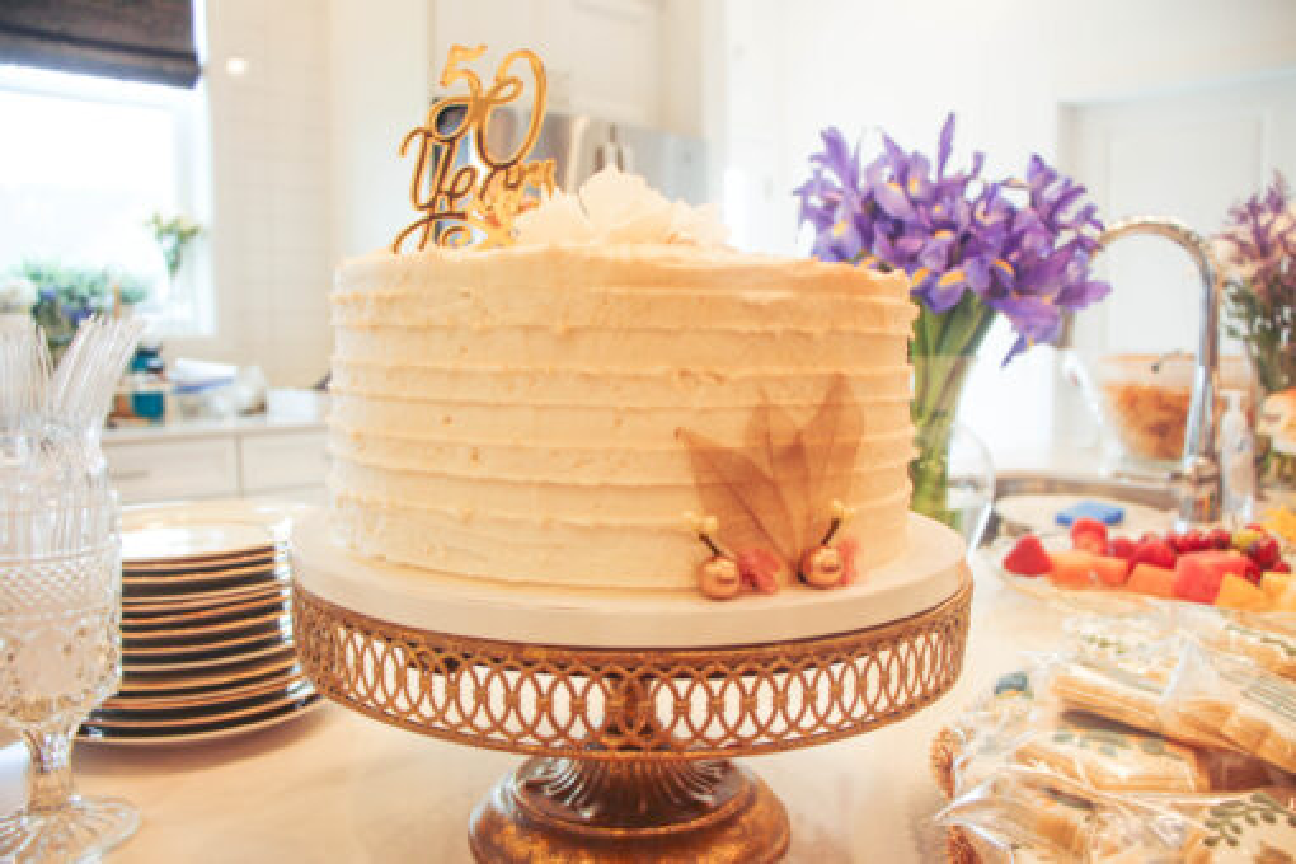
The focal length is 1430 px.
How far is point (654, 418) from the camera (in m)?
0.660
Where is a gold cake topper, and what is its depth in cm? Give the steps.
Position in the image: (461, 184)
Endpoints: (451, 245), (509, 54)
Apparent span = sqrt((509 - 451)^2 + (245 - 54)^2) = 200 px
Real span: about 10.6 cm
Depth = focal length * real span / apparent span = 1430 * 10.6 / 200 = 75.8 cm
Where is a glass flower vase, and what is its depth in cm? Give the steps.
Position in the image: (949, 451)
Endpoints: (933, 357), (969, 550)
Apparent span = sqrt((969 - 933)^2 + (550 - 357)^2) = 196 px
Real span: about 14.7 cm
Depth = focal length * real span / apparent span = 1430 * 14.7 / 196 = 107.2 cm
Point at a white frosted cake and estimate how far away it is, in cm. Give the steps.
Position in the image: (611, 400)
Endpoints: (336, 405), (905, 395)
Apparent span = sqrt((905 - 336)^2 + (405 - 395)^2) = 569 px
Real span: about 26.7 cm
Depth = focal length * real span / apparent span = 1430 * 26.7 / 569 = 67.1 cm
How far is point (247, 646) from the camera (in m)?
0.835
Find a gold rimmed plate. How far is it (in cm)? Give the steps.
Position in the image: (196, 733)
Endpoints: (80, 740), (321, 702)
Apparent span = sqrt((321 - 80)^2 + (740 - 702)^2) = 244 px
Real span: about 13.7 cm
Depth = focal length * real span / apparent span = 1430 * 13.7 / 244 = 80.3 cm
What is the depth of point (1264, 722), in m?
0.667
